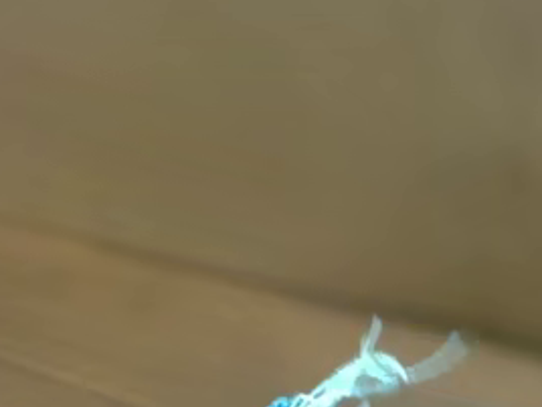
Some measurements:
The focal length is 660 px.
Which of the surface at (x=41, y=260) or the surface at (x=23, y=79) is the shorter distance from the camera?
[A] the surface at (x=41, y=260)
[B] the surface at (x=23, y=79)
B
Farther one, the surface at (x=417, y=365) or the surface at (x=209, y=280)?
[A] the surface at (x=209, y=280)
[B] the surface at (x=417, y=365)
A
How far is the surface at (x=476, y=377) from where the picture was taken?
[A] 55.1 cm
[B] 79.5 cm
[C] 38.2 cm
A
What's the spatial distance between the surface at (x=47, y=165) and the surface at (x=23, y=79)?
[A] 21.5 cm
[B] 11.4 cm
B
